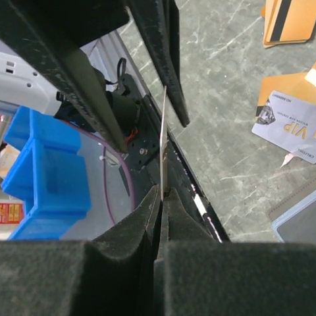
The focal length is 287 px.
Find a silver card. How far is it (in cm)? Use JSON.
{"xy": [295, 128], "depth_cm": 30.2}
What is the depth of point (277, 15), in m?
0.338
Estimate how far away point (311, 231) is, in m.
0.260
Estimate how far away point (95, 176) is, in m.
0.587
